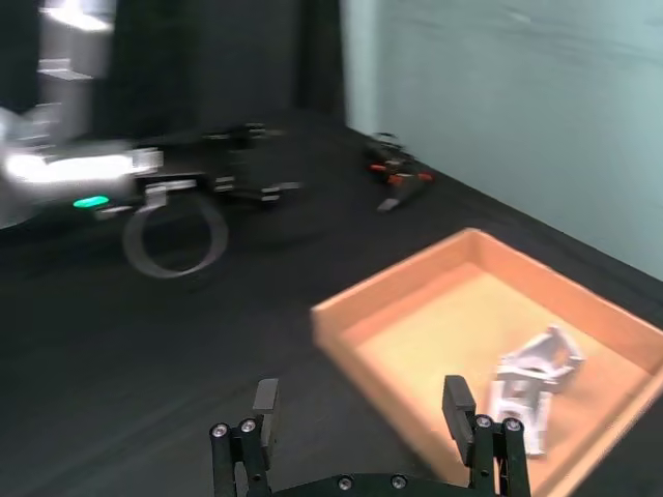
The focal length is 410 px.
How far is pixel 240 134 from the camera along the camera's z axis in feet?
1.356

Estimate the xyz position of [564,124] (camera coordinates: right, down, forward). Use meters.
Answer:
(0.407, -0.218, 0.705)

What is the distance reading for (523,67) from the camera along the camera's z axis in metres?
0.732

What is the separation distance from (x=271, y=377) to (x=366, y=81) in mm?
937

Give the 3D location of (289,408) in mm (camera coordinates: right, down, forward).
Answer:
(-31, 119, 303)

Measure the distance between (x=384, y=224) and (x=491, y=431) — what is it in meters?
0.383

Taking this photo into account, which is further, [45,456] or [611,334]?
[611,334]

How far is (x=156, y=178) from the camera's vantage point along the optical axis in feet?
1.166

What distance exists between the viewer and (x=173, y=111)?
32.41 inches

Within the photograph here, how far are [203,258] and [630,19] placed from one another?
672mm

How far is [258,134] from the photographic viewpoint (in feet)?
1.383

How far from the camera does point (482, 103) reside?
83.1 centimetres

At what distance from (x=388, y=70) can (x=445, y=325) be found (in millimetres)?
842

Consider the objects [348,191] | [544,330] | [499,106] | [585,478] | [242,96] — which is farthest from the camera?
[242,96]

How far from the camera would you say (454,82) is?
870 millimetres

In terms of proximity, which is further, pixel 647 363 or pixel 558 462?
pixel 647 363

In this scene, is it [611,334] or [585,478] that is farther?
[611,334]

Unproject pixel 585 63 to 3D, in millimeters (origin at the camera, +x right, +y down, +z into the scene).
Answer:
(406, -296, 643)

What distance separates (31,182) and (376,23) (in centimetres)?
91.6

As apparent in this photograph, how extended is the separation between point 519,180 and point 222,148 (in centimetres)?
64.7

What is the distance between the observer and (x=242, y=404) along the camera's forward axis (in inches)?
12.05

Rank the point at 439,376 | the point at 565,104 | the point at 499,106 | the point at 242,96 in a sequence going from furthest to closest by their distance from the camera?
the point at 242,96 → the point at 499,106 → the point at 565,104 → the point at 439,376

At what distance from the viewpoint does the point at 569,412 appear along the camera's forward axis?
29.6 centimetres
